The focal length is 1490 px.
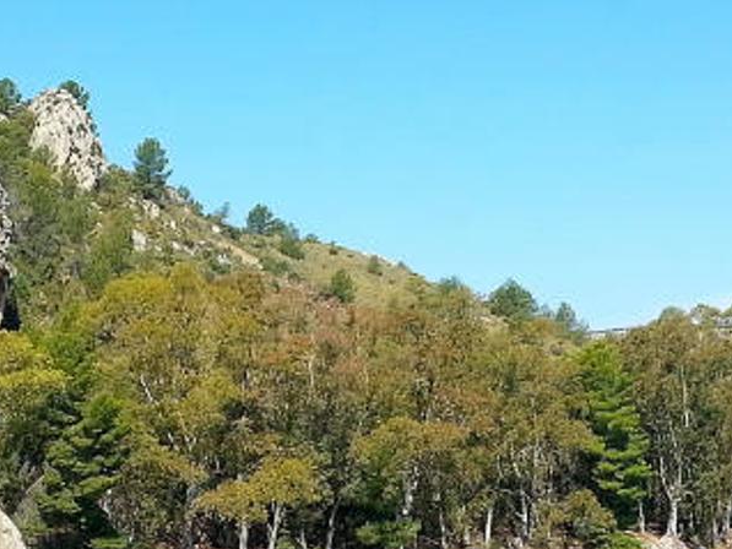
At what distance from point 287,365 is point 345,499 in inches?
344

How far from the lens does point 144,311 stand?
76.4 m

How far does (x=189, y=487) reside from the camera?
73.0m

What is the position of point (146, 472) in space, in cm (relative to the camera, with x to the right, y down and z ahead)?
(-1058, 952, 7082)

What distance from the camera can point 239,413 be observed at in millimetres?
75966

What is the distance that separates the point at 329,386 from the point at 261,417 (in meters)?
3.88

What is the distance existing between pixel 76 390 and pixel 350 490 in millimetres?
17154

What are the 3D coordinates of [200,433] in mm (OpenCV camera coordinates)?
(-8142, 7778, 72416)

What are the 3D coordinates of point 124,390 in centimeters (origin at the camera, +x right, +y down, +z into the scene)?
(-1195, 571, 7278)

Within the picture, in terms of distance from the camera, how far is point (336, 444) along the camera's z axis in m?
78.5

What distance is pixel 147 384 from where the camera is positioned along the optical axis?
73.9 m

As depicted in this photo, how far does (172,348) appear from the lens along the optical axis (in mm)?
73933

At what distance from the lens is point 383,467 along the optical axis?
253 feet

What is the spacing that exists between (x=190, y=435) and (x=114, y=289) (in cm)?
1053

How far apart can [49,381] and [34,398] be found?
104 centimetres

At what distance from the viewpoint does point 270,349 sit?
75813 millimetres

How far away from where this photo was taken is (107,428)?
219 feet
